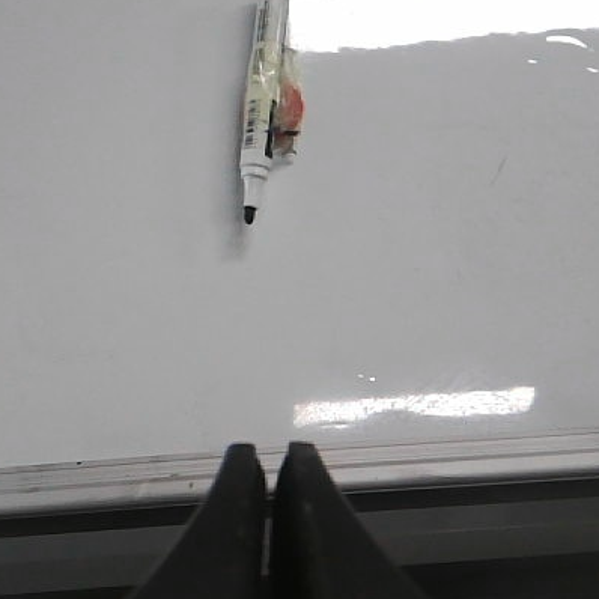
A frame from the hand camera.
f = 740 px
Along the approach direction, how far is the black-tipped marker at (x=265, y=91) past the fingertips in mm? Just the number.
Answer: 255
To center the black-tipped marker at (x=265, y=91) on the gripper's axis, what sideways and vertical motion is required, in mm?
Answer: right 2 / up 36
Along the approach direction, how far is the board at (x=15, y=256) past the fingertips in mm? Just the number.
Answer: 227
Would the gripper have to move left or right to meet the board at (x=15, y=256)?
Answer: left
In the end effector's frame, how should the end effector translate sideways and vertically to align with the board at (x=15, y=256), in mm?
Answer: left 113 / down 35
